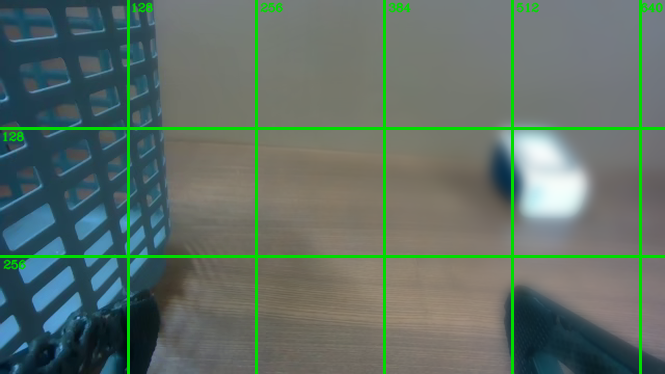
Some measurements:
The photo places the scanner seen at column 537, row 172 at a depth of 0.444 metres.
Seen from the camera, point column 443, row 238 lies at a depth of 0.416 metres.
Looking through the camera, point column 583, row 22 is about 0.507 metres away.
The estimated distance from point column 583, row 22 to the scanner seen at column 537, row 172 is 0.264 metres.
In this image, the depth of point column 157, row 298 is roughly 0.316 metres.
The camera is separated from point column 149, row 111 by 0.268 metres.
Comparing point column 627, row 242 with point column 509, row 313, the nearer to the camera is point column 509, row 313.
